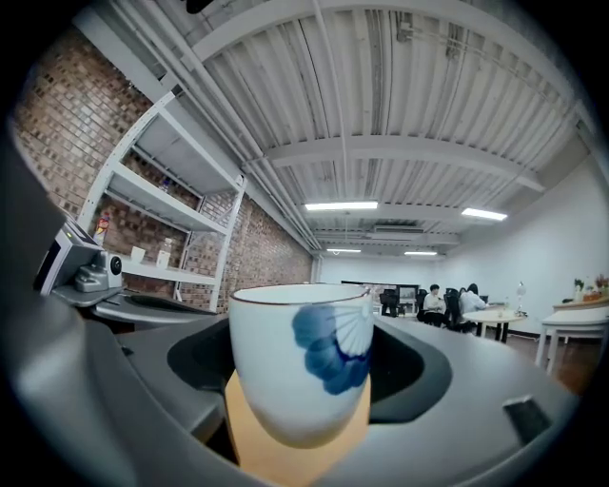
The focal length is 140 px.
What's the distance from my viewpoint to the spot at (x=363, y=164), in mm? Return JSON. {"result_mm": 1859}
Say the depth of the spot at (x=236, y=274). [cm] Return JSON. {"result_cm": 191.6}
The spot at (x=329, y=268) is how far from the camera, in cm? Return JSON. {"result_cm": 478.2}
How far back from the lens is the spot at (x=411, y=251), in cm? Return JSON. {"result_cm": 395.2}
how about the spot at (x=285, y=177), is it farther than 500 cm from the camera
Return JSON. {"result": false}
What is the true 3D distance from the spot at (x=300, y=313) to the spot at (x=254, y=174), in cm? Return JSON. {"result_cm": 214.1}
